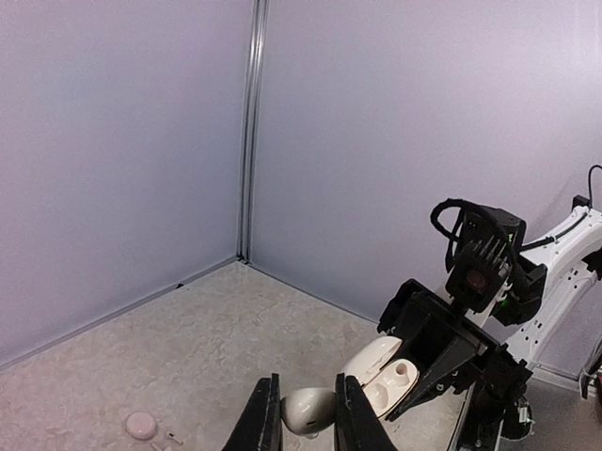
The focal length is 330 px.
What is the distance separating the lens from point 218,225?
0.92 metres

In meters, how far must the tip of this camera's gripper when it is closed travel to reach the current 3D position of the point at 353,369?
0.10

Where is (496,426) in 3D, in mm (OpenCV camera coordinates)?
(350, 361, 451)

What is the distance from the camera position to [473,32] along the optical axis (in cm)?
53.0

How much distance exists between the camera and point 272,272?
1.00 m

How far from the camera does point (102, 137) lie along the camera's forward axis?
56.4 centimetres

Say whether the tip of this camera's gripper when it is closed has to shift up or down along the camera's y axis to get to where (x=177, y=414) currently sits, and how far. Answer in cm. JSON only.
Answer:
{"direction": "down", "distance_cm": 26.0}

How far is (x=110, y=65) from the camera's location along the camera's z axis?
521 mm

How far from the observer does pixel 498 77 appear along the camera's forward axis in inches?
20.96

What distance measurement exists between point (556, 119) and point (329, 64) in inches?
20.52

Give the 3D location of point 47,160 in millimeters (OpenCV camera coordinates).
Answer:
(-468, -121, 478)

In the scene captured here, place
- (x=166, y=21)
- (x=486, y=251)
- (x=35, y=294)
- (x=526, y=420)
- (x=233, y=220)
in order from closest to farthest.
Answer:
(x=486, y=251) → (x=526, y=420) → (x=35, y=294) → (x=166, y=21) → (x=233, y=220)

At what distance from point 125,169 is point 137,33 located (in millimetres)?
290

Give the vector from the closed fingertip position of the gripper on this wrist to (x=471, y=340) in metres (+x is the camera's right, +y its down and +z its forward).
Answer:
(0.125, 0.035, 0.122)

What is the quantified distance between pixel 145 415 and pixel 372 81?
790mm

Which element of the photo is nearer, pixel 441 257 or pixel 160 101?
pixel 160 101

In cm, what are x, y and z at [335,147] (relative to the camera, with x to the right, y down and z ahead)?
(8.0, -18.7, 78.0)

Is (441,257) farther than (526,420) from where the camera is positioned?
Yes

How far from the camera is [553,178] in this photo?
1.704 feet

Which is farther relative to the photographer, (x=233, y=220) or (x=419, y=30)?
(x=233, y=220)

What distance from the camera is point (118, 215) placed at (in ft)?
2.12

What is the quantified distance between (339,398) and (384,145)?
0.69 meters

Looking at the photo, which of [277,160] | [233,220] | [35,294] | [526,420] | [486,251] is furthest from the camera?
[233,220]

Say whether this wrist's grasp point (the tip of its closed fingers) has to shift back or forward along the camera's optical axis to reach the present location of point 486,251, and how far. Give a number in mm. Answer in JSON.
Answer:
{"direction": "forward", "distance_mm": 93}

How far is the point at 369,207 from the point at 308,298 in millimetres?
275

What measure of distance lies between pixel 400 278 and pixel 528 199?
35.2cm

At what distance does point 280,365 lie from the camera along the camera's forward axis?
60.4 centimetres
